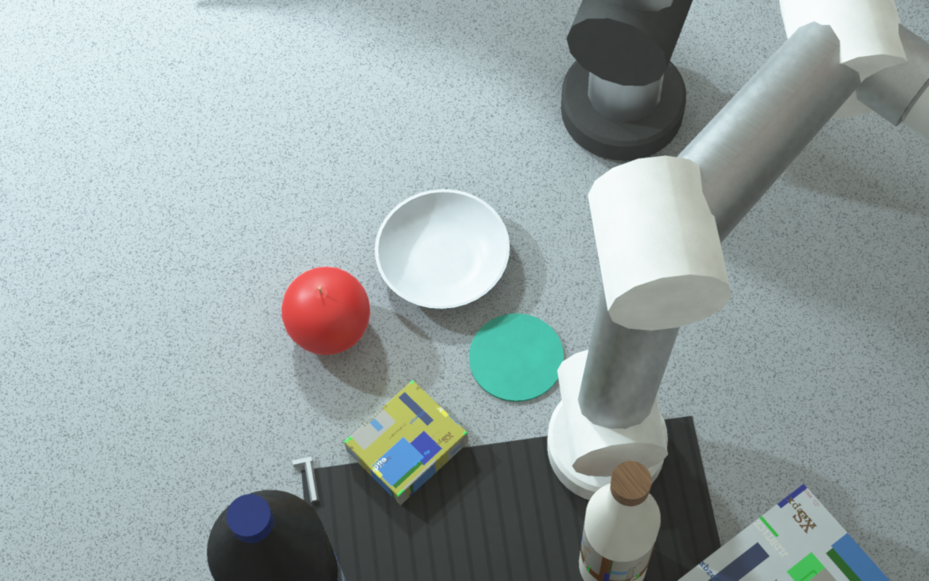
1. quick q: pixel x=495, y=374 under 2m from the cam? Write 1 for yes and 0 for no.
1
2. quick q: the box at x=406, y=442 under 3m from the cam? Write 1 for yes and 0 for no.
1
3. quick q: pixel x=96, y=279 under 2m from the cam? Write 1 for yes and 0 for no.
1
4. quick q: the hex key at x=309, y=476 under 2m from the cam? Write 1 for yes and 0 for no.
1
5. quick q: the coaster at x=516, y=357 under 3m from the cam? Write 1 for yes and 0 for no.
1
6. quick q: pixel x=484, y=246 under 2m from the cam? Write 1 for yes and 0 for no.
1
7. So how far away from us is the bottle at x=620, y=527 in this picture? Give it in m. Number only.
1.11
